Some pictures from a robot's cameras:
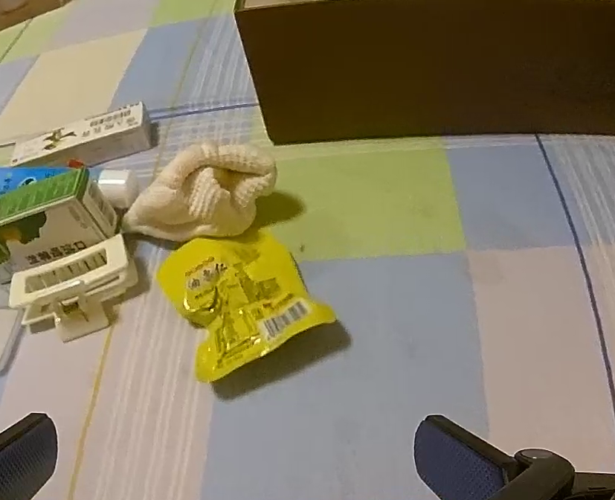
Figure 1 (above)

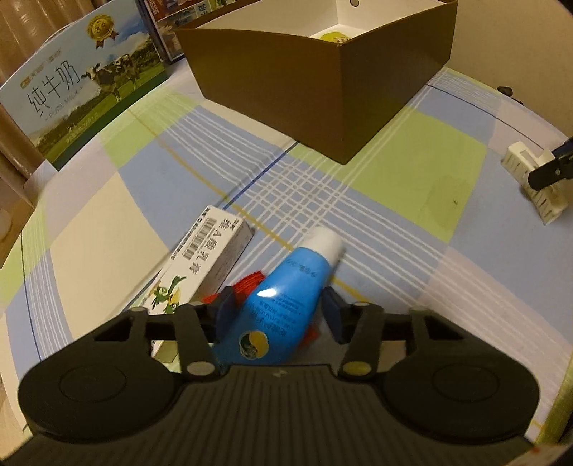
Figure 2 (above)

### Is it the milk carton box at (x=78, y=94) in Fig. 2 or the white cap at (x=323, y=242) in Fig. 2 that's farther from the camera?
the milk carton box

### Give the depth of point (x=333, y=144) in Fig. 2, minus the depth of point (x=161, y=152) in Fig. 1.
-21.8 cm

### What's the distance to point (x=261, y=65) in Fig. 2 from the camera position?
20.6 cm

